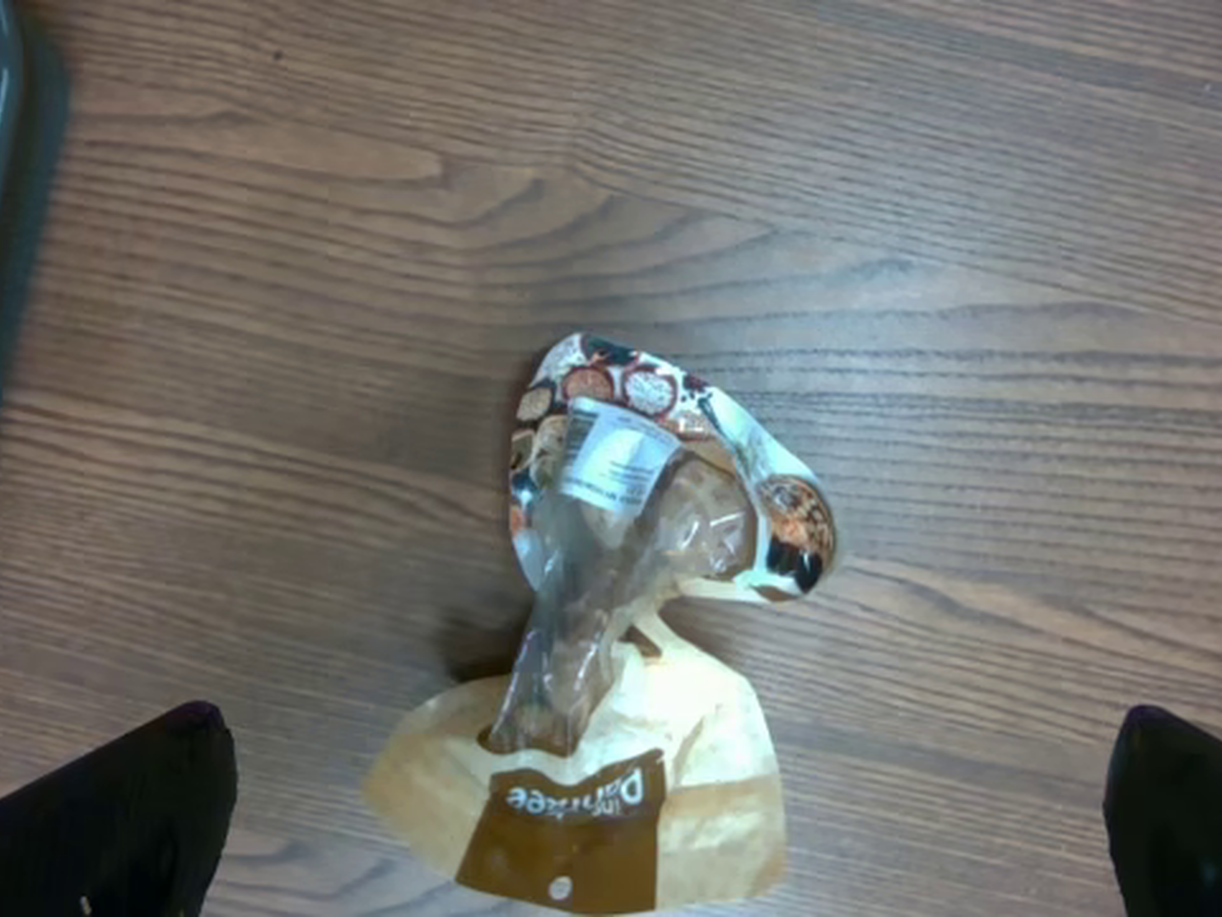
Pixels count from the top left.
Q: How wide must the gripper open to fit around the white printed label at column 617, row 449? [millimetres]
A: 34
Q: What is the distance between the snack packet at column 571, row 780 and the white printed label at column 617, row 449, measured point to point? [millimetres]
A: 117
Q: What's the distance from my viewpoint to the snack packet at column 571, row 780? [millimetres]
A: 289
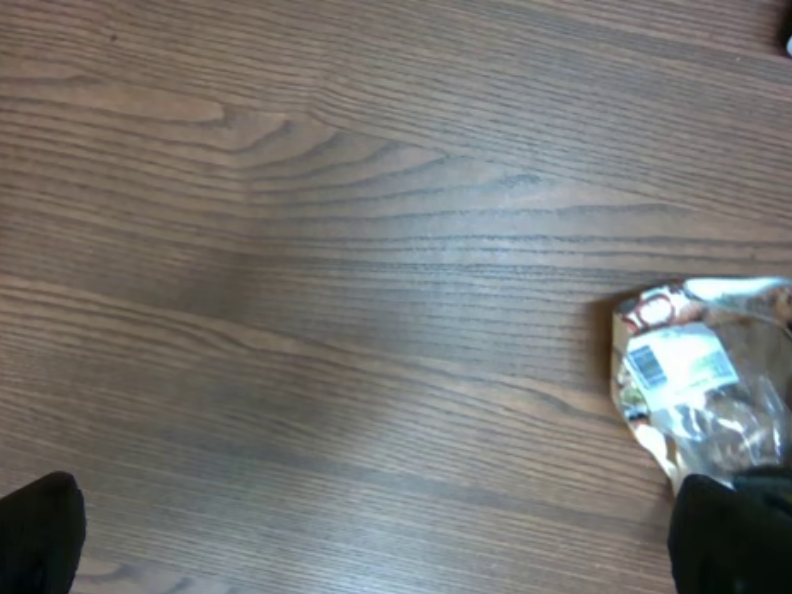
Q: What's the distance from my viewpoint to the white printed label at column 676, row 360? [millimetres]
A: 303
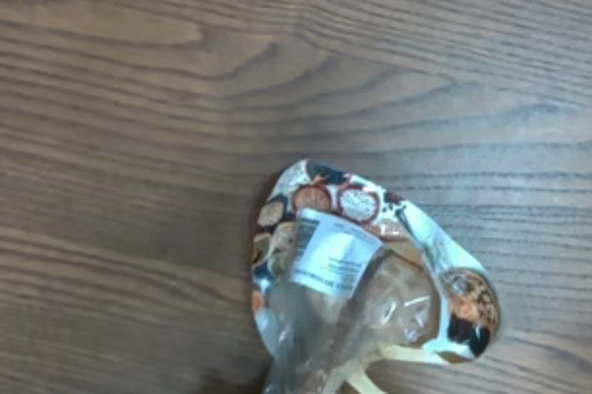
Q: What's the distance from my viewpoint to the white printed label at column 337, row 246? [millimetres]
A: 290
